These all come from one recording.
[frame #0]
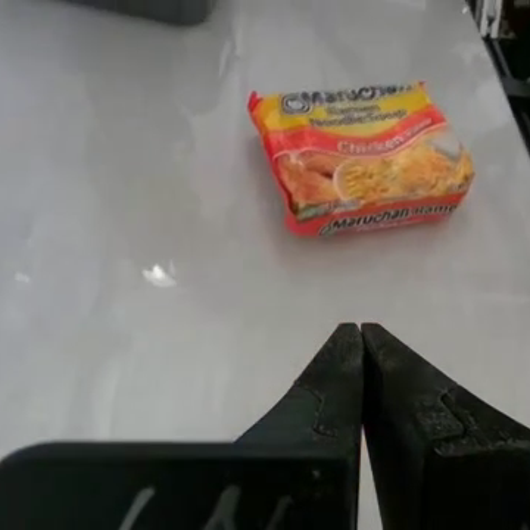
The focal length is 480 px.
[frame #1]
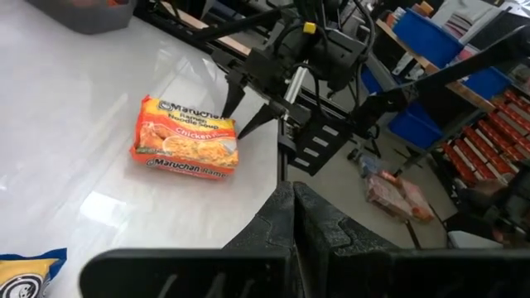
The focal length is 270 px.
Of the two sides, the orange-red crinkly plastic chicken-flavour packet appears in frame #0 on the right.
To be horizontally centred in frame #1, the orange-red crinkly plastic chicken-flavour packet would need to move right.
